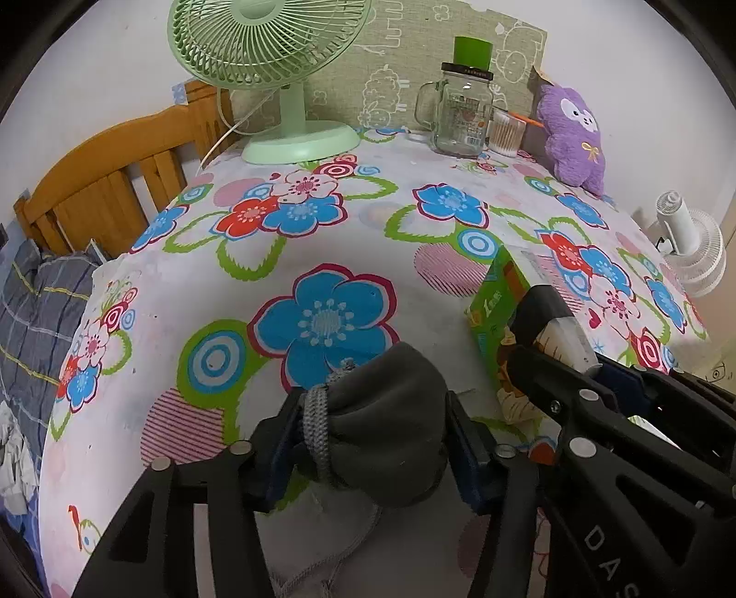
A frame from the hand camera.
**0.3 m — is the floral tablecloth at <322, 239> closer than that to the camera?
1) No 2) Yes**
2

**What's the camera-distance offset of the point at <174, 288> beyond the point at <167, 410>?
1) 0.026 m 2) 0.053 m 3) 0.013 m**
2

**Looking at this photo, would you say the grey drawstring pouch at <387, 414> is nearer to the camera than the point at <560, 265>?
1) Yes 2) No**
1

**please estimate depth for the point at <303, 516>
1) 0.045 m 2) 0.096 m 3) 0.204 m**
2

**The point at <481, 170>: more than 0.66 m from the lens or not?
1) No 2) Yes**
1

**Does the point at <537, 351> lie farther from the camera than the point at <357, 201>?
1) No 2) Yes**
1

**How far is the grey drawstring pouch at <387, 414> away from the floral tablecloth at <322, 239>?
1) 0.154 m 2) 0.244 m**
1

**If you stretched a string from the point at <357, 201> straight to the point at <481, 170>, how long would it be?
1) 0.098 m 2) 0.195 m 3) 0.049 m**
2

